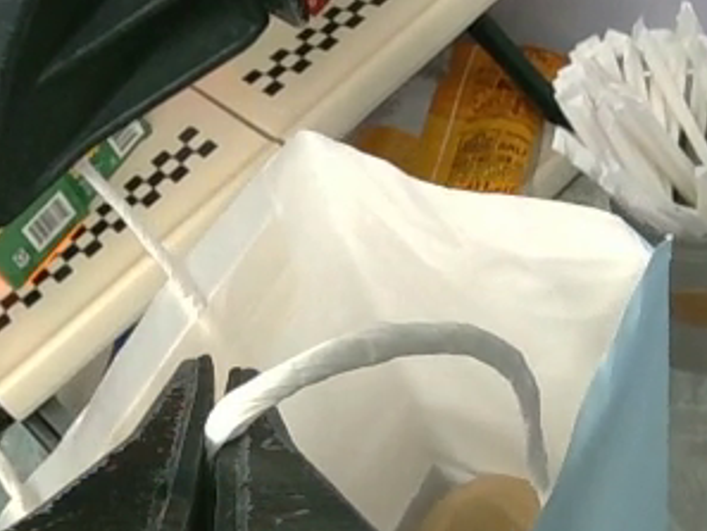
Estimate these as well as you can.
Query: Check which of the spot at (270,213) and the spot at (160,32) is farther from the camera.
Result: The spot at (270,213).
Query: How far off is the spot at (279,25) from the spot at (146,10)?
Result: Roughly 48.0 cm.
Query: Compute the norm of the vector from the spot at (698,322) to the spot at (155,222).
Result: Roughly 34.7 cm.
